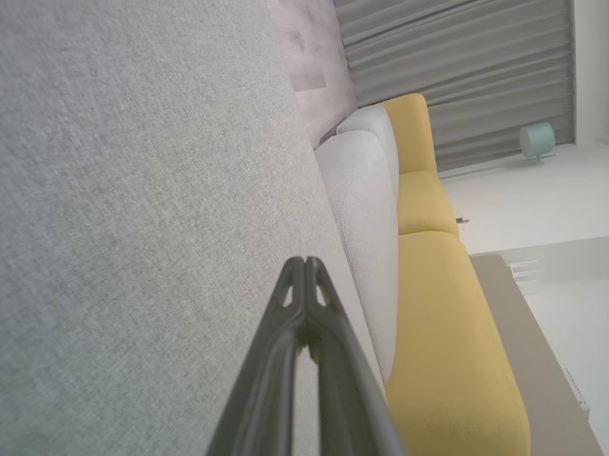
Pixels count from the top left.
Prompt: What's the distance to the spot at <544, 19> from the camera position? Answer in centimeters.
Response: Around 281.5 centimeters

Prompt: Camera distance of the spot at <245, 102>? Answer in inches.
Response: Around 9.5 inches

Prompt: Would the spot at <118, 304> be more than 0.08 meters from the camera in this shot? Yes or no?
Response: Yes

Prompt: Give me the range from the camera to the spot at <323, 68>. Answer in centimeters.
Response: Around 221.9 centimeters

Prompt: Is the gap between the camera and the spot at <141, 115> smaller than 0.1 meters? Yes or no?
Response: No

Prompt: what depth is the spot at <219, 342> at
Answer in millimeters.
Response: Around 168 millimeters

